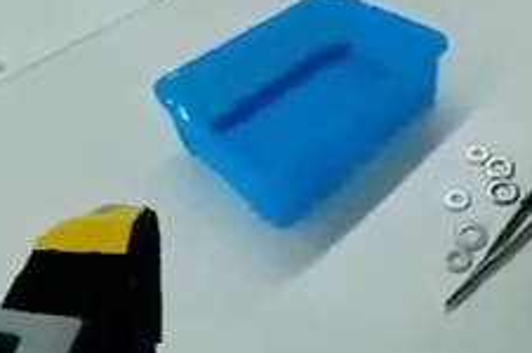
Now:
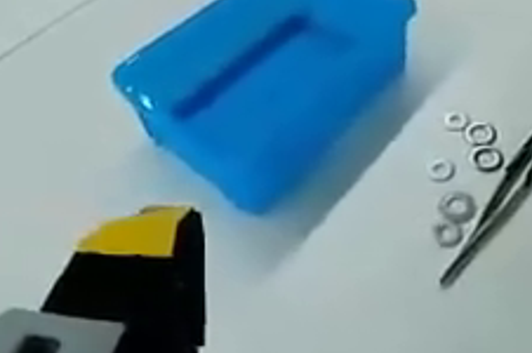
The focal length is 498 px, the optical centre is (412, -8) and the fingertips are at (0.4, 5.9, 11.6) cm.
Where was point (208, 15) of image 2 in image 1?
[251, 37]
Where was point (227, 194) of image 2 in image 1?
[254, 206]
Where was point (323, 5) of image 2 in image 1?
[362, 36]
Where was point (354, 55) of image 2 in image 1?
[387, 85]
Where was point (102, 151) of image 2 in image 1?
[136, 158]
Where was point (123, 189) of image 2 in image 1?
[147, 194]
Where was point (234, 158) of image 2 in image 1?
[265, 173]
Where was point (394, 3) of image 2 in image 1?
[428, 39]
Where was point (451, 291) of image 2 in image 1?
[456, 314]
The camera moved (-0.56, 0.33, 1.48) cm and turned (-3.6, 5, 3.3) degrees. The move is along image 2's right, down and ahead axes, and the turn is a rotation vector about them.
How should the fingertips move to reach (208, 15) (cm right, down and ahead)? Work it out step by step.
In image 1: (251, 37)
Lens distortion: too large to triangulate
Estimated depth ≈ 31.8 cm
Right of the camera ≈ -13.9 cm
Down from the camera ≈ 1.6 cm
Offset = (right, down, depth) - fingertips = (-13.9, 1.6, 31.8) - (0.4, 5.9, 11.6) = (-14.3, -4.3, 20.2) cm
Between the fingers? no
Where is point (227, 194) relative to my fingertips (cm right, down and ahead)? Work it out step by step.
In image 1: (254, 206)
Lens distortion: too large to triangulate
Estimated depth ≈ 23.8 cm
Right of the camera ≈ -9.9 cm
Down from the camera ≈ 10.8 cm
Offset = (right, down, depth) - fingertips = (-9.9, 10.8, 23.8) - (0.4, 5.9, 11.6) = (-10.3, 4.9, 12.2) cm
Between the fingers? no
